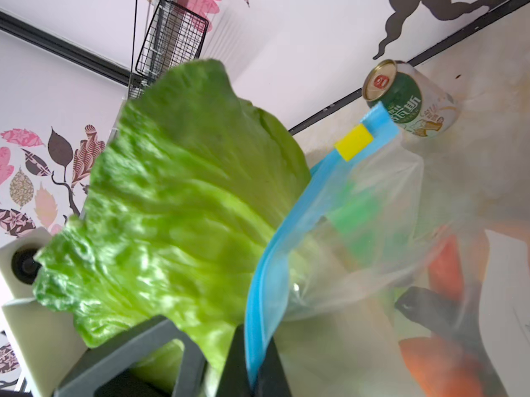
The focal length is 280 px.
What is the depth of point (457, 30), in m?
0.437
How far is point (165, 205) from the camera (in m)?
0.104
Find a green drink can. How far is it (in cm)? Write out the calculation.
Location: (421, 108)
Endpoints: (371, 71), (446, 128)
Size in the image = sqrt((446 - 371)^2 + (128 - 71)^2) = 94 px
Physical size ≈ 12.2 cm
Depth = focal length * physical size / size in the image = 280 * 12.2 / 94 = 36.3 cm
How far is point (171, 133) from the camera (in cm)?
10.4
